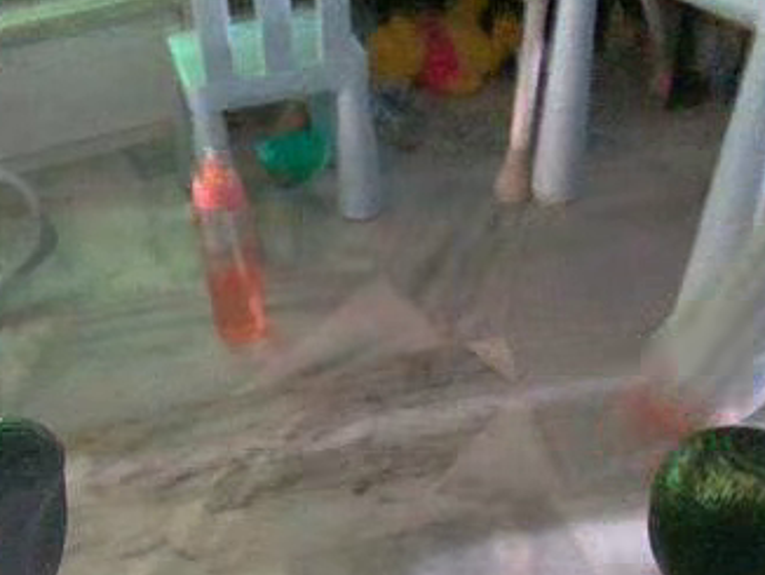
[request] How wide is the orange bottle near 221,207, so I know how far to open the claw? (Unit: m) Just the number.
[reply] 0.08
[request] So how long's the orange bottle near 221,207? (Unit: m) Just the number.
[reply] 0.27
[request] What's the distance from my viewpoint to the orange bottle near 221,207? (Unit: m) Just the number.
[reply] 1.23
